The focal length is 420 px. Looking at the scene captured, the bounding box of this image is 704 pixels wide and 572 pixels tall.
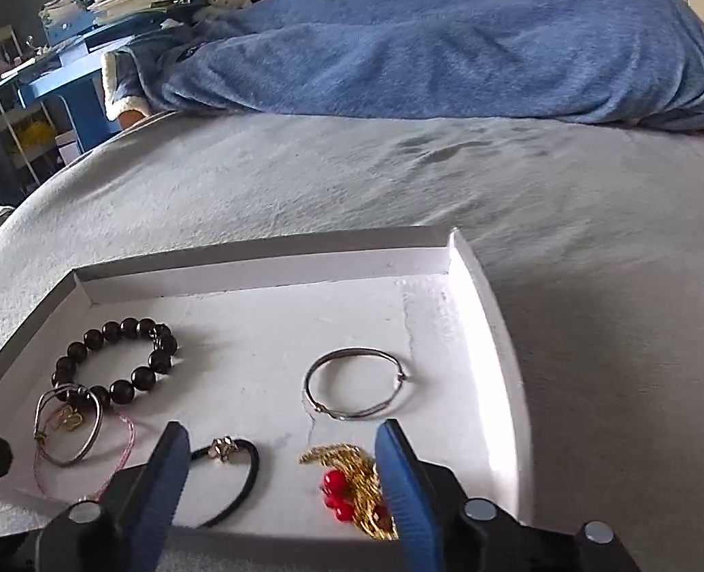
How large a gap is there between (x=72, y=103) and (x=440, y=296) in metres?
1.876

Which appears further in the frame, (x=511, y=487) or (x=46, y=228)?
(x=46, y=228)

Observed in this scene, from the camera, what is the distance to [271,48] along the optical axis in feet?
2.575

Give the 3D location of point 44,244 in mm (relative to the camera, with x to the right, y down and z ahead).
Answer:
(-373, -62, 414)

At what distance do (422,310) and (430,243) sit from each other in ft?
0.146

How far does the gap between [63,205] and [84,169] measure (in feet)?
0.380

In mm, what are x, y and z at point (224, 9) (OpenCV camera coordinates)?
(-409, -1030, 1243)

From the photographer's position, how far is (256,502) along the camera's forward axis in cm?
15.5

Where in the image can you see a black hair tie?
(233, 479)

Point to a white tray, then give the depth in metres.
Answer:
(502,360), 0.172 metres

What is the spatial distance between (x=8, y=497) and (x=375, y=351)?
0.730 ft

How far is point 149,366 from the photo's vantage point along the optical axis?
21.8 centimetres

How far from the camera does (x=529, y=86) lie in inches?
25.76

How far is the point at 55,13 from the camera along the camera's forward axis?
3.783 ft

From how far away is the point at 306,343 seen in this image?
235mm

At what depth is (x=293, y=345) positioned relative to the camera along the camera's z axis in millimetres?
234

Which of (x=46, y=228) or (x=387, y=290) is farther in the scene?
(x=46, y=228)

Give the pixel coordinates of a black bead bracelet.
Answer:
(114, 360)

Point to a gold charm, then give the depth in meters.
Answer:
[70, 424], 0.190 meters

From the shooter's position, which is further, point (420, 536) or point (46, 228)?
point (46, 228)

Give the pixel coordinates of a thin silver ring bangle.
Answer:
(356, 383)

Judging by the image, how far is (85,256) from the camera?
1.234ft
